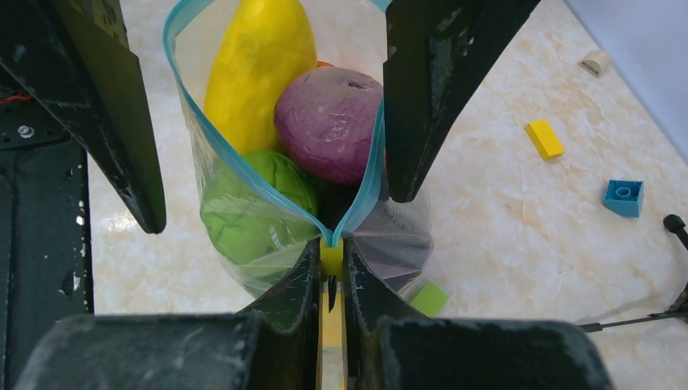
**In this picture, how far from the camera is point (653, 203) in cm? Format: JSON**
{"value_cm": 42.1}

**What's the camera's distance to point (156, 28) in cm? Format: JSON**
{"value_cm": 46.1}

**Measure how far point (653, 203) and point (651, 106) are from each other. In cm, please. Format: JSON**
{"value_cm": 16.6}

**How far away does point (30, 65) sit from the point where this was shot in cm? Format: JSON**
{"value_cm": 7.1}

**Could you work out the distance between point (435, 277) and point (156, 28) in cm? Format: JSON**
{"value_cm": 47.1}

**Next: depth of point (651, 106) minus depth of point (119, 215). In cm, please. Format: JSON**
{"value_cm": 13.6}

**When you look at this picture and think about how far things are from the camera, which would you say is nearer, point (435, 277) or point (155, 16)? Format: JSON**
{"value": "point (435, 277)"}

